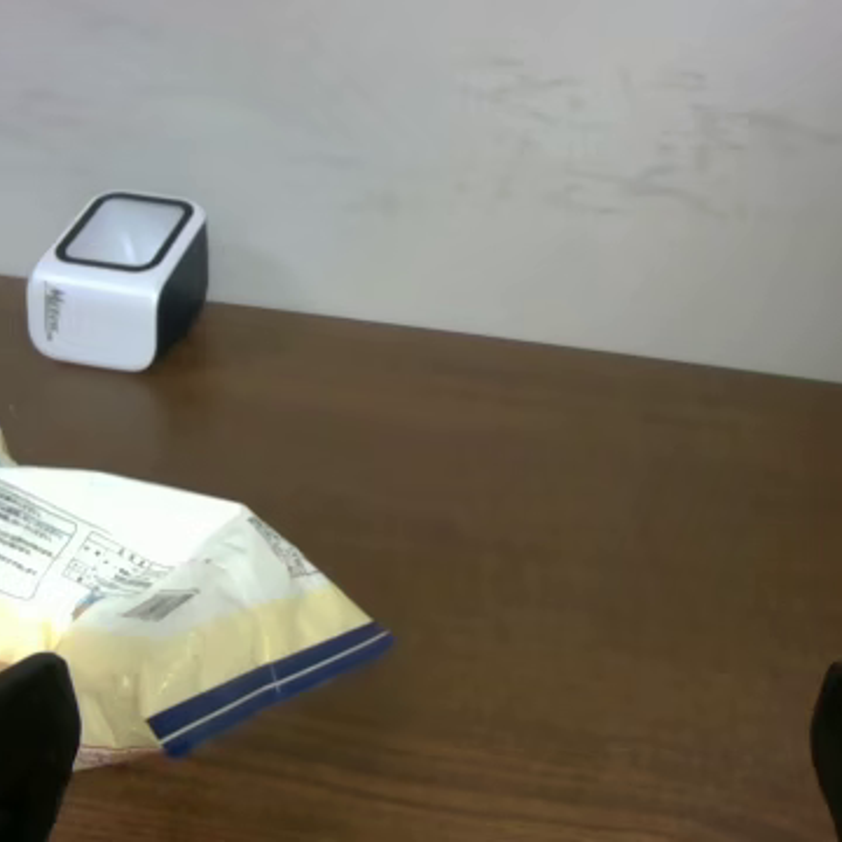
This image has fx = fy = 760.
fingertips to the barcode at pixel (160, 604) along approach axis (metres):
0.133
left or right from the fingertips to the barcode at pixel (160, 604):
left
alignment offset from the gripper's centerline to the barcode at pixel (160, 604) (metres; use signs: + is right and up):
(-0.096, -0.092)
